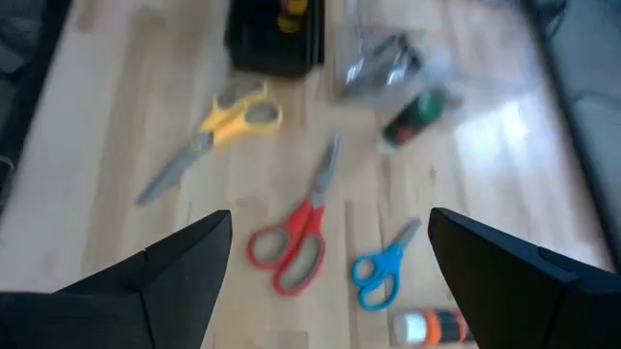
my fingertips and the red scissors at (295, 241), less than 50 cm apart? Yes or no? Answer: Yes
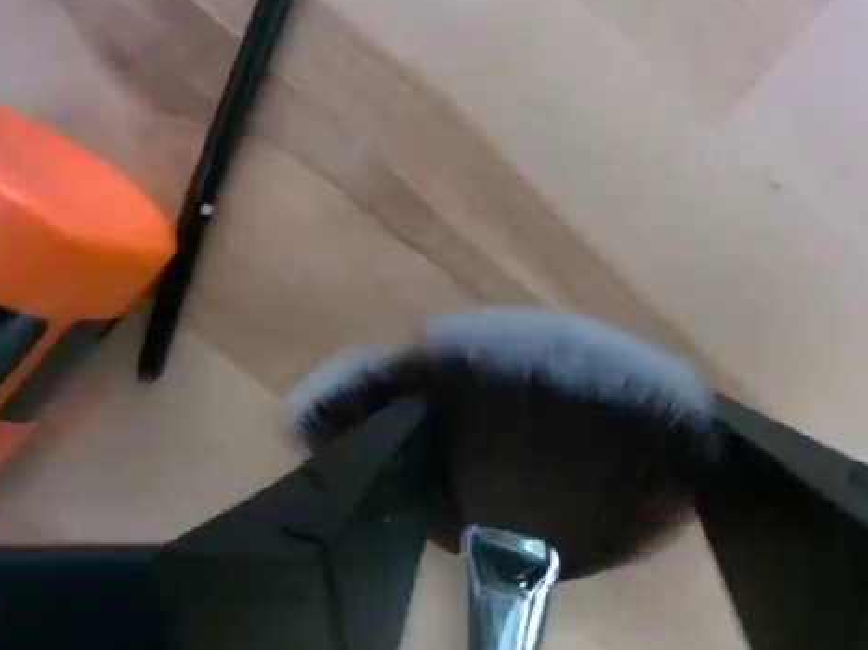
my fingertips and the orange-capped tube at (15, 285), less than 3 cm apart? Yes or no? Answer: No
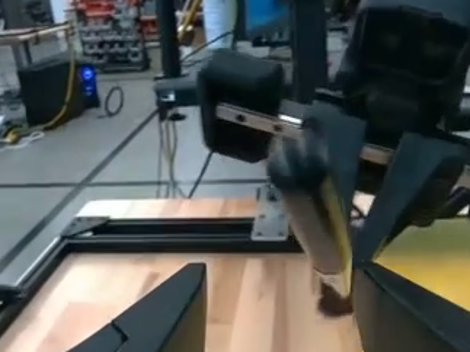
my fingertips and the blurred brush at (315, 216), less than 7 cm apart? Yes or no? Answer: Yes
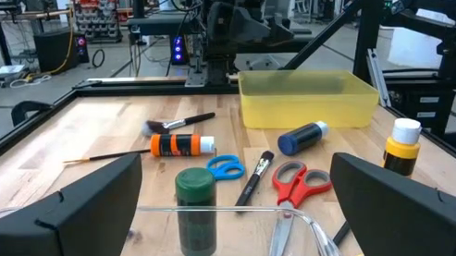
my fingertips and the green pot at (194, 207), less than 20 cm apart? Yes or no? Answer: Yes
